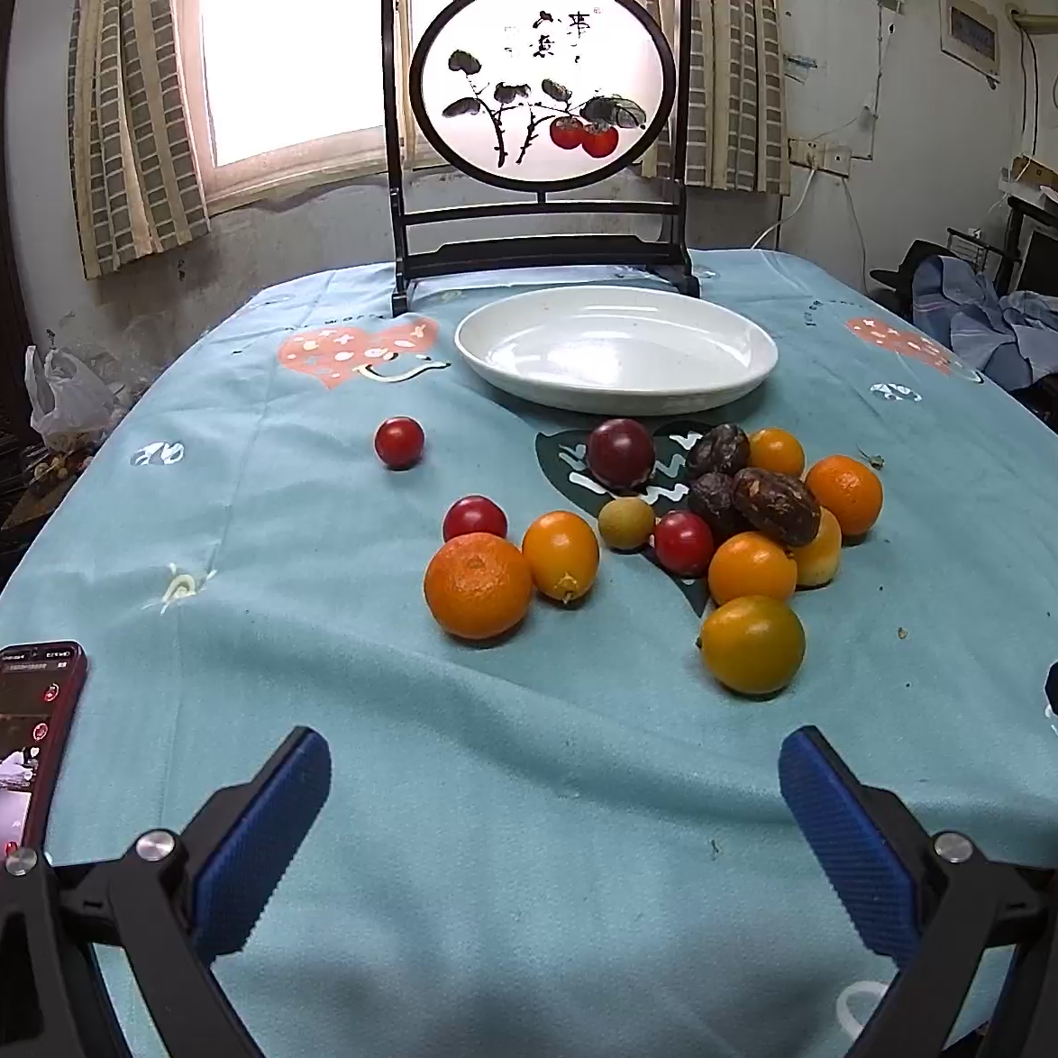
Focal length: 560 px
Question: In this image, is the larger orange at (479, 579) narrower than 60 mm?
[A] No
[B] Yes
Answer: B

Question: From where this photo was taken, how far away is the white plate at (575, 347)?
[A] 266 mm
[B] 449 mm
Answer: B

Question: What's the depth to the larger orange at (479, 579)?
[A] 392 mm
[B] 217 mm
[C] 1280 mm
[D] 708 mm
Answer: B

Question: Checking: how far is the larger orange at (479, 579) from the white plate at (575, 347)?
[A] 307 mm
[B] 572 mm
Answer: A

